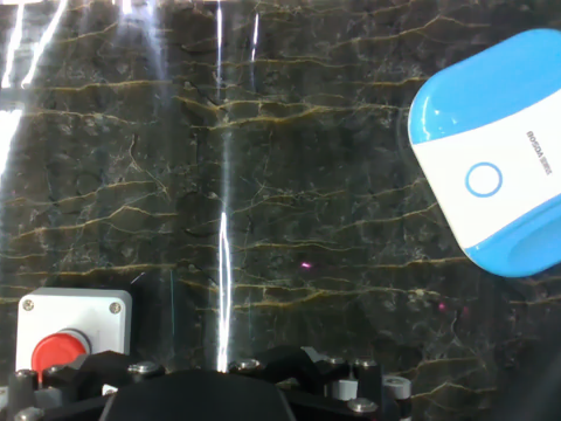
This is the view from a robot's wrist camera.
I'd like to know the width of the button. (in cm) 2.6
